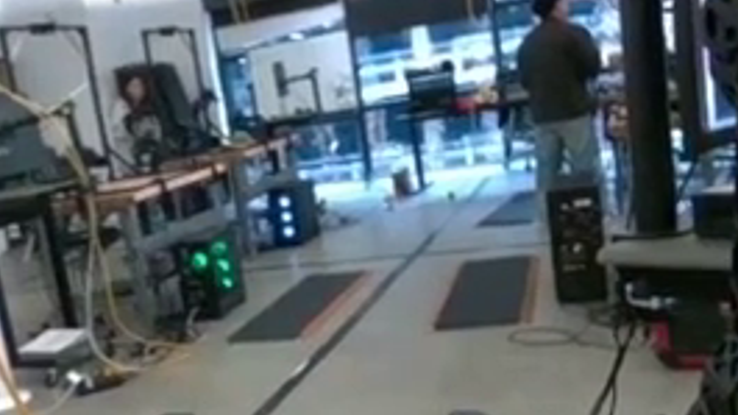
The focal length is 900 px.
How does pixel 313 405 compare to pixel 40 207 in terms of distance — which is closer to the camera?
pixel 313 405

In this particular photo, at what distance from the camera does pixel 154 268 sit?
5.277m

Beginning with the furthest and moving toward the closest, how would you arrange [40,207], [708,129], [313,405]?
1. [40,207]
2. [313,405]
3. [708,129]

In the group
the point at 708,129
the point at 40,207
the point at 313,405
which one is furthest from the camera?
the point at 40,207

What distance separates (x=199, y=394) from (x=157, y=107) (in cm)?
241.1

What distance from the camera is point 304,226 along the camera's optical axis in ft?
21.302

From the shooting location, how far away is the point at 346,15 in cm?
638.0

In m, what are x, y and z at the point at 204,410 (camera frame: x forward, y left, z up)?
(3.751, 0.708, -0.870)

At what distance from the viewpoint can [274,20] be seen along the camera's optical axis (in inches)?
252.47

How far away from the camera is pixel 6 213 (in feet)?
14.648

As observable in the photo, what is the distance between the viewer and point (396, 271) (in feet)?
18.571

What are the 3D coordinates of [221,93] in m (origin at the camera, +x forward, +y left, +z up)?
(6.407, 1.060, 0.798)

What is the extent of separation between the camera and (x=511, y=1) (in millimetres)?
6366

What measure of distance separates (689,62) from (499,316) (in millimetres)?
3571

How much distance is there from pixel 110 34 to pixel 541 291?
11.494 feet

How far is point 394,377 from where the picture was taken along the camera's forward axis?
3842mm

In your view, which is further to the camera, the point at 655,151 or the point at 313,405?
the point at 313,405

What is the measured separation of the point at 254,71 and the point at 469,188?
1701 millimetres

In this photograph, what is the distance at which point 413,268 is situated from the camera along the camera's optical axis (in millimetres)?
5667

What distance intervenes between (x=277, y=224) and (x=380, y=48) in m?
1.400

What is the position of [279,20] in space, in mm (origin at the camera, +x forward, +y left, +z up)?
(6409, 644, 1282)

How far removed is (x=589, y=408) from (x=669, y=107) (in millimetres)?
2357
